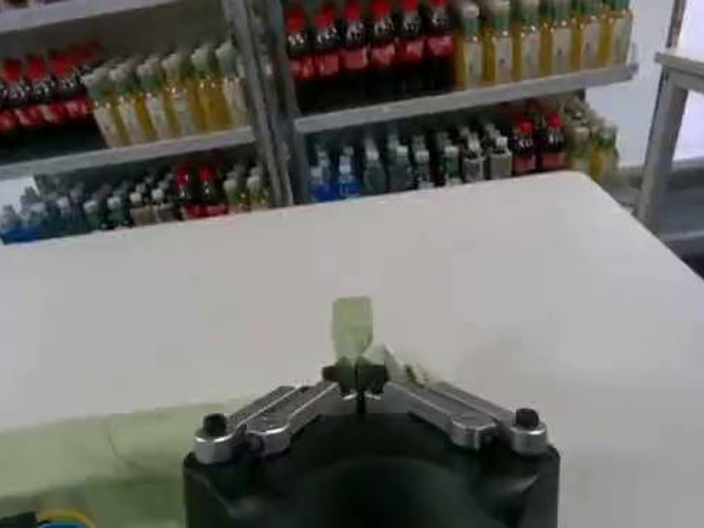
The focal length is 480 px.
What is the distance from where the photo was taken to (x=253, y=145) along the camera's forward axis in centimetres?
150.4

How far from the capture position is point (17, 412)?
1.217 ft

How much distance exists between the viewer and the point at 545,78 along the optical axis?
4.020 ft

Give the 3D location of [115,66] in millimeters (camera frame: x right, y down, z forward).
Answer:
(-644, -536, 1283)

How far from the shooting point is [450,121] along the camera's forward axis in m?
1.483

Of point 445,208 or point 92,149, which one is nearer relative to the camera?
point 445,208

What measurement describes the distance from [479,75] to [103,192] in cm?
115.4

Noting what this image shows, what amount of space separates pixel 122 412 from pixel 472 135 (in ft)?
4.065

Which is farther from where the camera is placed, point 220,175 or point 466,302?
point 220,175

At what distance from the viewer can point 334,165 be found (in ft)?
4.688

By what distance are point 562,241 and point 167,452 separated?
1.307 ft

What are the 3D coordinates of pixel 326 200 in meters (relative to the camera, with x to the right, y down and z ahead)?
(-0.075, -0.184, 1.378)

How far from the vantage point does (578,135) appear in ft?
4.211

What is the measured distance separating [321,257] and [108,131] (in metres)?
1.067

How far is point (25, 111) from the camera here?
126.3 cm

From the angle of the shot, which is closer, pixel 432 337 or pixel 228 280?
pixel 432 337

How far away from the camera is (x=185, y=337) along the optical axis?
1.391 feet
